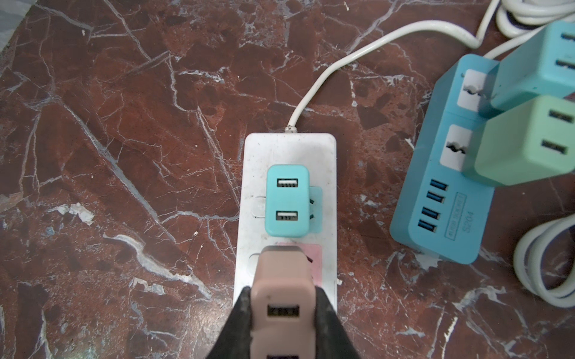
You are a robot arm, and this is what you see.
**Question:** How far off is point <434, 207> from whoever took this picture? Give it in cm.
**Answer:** Its depth is about 15.3 centimeters.

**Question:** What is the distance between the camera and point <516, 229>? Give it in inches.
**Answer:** It's 6.8 inches away.

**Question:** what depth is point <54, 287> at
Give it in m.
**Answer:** Approximately 0.201 meters.

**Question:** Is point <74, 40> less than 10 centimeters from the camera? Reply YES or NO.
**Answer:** NO

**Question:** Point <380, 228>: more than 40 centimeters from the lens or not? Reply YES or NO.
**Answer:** NO

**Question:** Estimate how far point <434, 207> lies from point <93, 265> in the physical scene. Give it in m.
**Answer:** 0.311 meters

